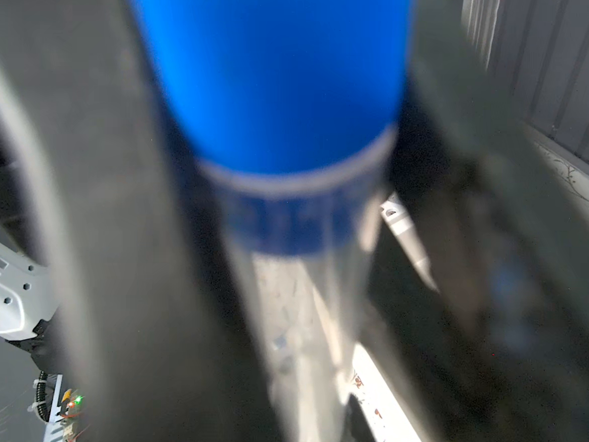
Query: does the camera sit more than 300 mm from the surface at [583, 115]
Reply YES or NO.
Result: YES
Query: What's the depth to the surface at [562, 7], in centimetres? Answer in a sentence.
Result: Relative to the camera, the surface at [562, 7] sits at a depth of 49.5 cm.
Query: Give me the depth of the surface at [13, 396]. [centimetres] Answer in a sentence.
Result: The surface at [13, 396] lies at roughly 49.0 cm from the camera.
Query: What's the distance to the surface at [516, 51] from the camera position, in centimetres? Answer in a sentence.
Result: Relative to the camera, the surface at [516, 51] sits at a depth of 60.4 cm.
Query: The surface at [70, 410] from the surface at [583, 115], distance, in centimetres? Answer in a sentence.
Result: Taking depth into account, the surface at [70, 410] and the surface at [583, 115] are 85.2 cm apart.
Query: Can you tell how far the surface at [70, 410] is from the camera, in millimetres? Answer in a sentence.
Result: The surface at [70, 410] has a depth from the camera of 453 mm.
